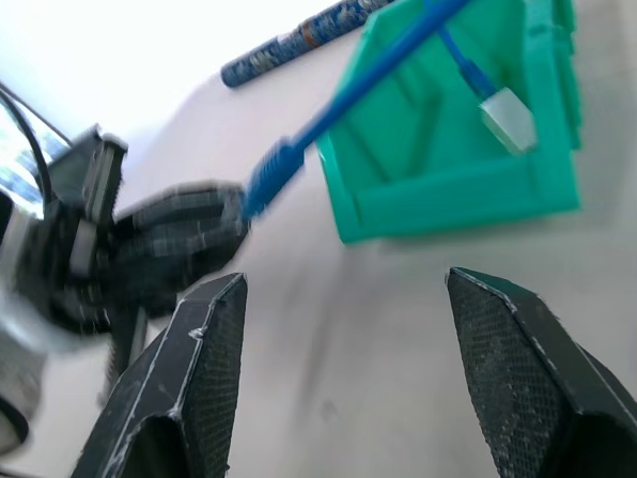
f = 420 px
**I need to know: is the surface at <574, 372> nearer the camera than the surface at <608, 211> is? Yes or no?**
Yes

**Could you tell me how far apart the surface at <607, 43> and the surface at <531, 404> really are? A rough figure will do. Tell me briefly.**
A string stretched from the surface at <607, 43> to the surface at <531, 404> would measure 0.29 meters.

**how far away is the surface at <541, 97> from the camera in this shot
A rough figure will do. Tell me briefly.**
The surface at <541, 97> is at a depth of 0.17 meters.

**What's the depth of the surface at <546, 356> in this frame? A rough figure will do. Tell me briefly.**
The camera sees the surface at <546, 356> at a depth of 0.06 meters.

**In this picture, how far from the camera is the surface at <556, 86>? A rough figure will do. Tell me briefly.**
The distance between the lens and the surface at <556, 86> is 0.17 meters.

